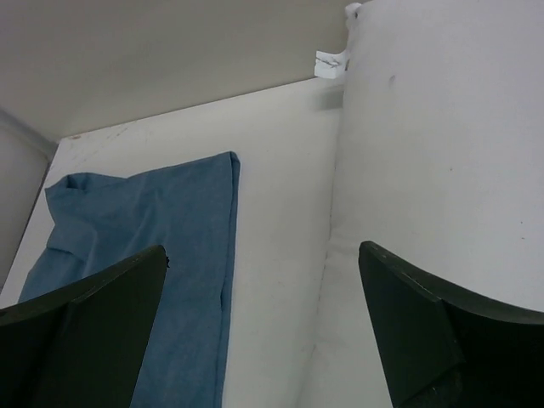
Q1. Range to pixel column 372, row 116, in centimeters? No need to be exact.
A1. The estimated depth of pixel column 372, row 116 from the camera is 35 cm.

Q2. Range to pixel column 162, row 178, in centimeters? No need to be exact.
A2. The estimated depth of pixel column 162, row 178 from the camera is 63 cm.

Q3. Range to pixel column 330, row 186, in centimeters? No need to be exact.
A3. The estimated depth of pixel column 330, row 186 from the camera is 50 cm.

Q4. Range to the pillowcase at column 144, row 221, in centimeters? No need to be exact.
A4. The estimated depth of the pillowcase at column 144, row 221 from the camera is 59 cm.

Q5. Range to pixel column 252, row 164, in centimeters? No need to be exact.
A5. The estimated depth of pixel column 252, row 164 from the camera is 57 cm.

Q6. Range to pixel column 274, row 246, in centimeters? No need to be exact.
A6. The estimated depth of pixel column 274, row 246 from the camera is 50 cm.

